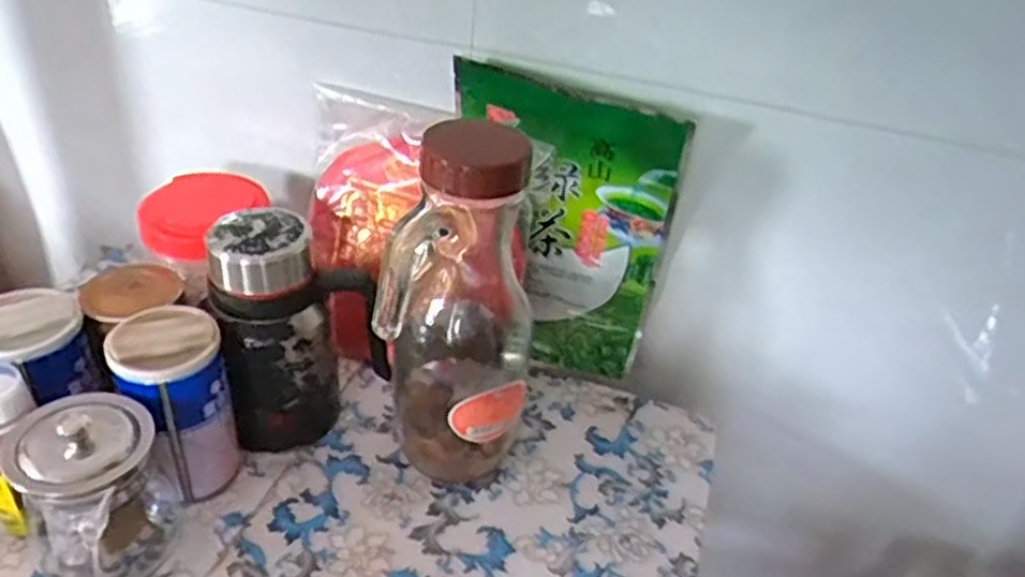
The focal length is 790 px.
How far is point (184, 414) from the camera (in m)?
0.49
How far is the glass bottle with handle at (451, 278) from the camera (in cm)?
52.9
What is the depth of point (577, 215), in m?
0.61
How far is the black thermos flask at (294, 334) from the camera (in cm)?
56.3
